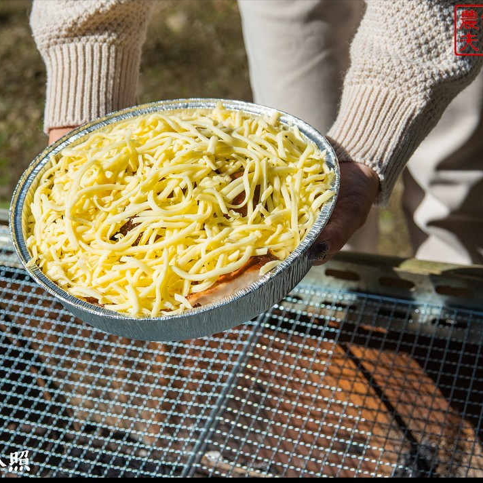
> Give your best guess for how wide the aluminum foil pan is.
roughly 8 inches
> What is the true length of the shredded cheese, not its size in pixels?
roughly 8 inches
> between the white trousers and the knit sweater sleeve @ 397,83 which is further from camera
the white trousers
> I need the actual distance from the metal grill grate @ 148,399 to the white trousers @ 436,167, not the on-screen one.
roughly 14 inches
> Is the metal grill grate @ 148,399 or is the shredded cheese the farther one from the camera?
the metal grill grate
